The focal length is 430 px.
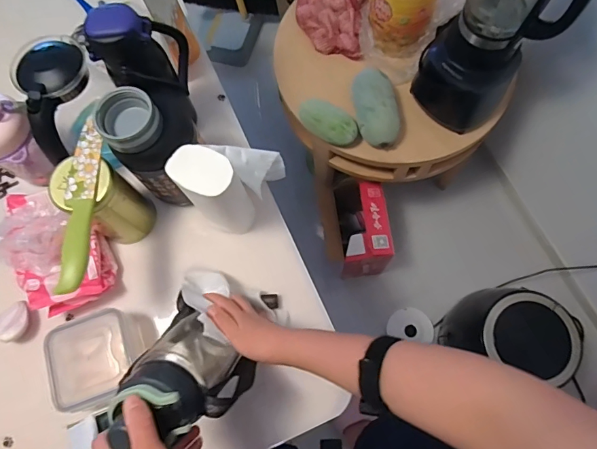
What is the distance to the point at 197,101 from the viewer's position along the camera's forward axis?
0.733 metres

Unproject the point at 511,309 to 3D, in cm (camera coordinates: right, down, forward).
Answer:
(54.7, 21.6, 108.2)

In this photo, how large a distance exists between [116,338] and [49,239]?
167 mm

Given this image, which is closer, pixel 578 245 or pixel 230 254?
pixel 230 254

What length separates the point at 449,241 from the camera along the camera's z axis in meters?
1.461

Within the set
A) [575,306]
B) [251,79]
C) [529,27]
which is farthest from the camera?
[251,79]

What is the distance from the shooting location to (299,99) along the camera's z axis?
100.7 centimetres

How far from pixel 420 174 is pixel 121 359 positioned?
2.568 ft

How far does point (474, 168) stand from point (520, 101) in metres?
0.270

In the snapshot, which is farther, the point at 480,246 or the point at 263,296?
the point at 480,246

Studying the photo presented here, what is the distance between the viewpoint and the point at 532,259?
142.0 centimetres

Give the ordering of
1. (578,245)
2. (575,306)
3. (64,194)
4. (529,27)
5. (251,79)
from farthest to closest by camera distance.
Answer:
(251,79), (575,306), (578,245), (529,27), (64,194)

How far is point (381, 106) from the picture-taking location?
2.964ft

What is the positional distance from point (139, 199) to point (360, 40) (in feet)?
2.307

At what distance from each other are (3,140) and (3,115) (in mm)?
34

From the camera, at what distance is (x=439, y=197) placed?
1425 mm

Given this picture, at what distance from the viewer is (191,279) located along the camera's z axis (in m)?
0.584

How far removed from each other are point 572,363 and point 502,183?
0.619 m

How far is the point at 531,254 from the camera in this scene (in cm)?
142.1

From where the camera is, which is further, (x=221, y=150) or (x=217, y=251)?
(x=217, y=251)

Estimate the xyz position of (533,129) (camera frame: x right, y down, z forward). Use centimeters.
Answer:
(67.6, -27.3, 121.1)

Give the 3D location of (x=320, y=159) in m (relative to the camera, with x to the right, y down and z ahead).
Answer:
(0.056, -0.166, 1.086)

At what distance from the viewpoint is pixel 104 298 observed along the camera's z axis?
0.629m
